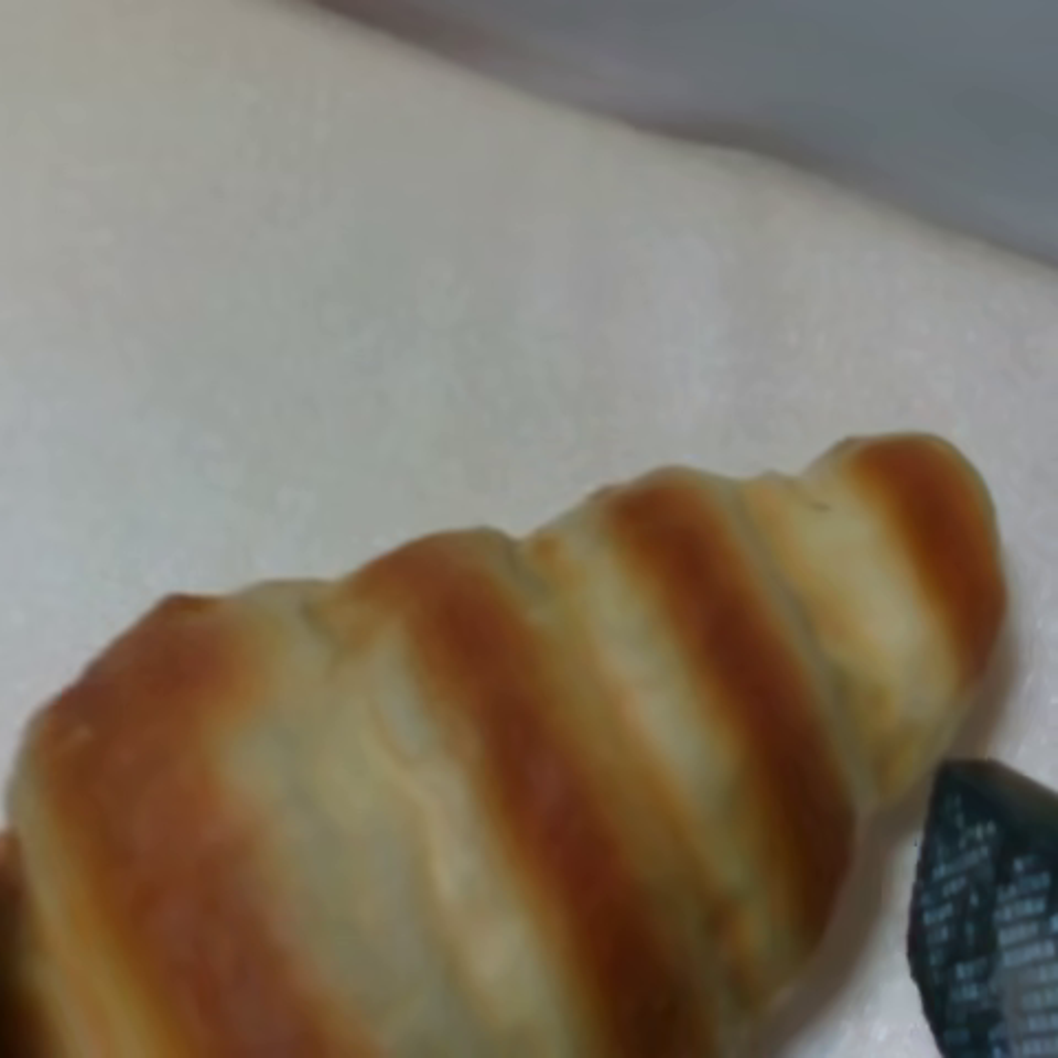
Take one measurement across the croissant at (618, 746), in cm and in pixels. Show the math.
True size ≈ 9.5 cm
Edge pixels: (23, 746), (948, 746)
Size in pixels = 948 - 23 = 925 px
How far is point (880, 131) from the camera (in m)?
0.182
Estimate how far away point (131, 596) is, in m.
0.172
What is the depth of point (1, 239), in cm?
18.7
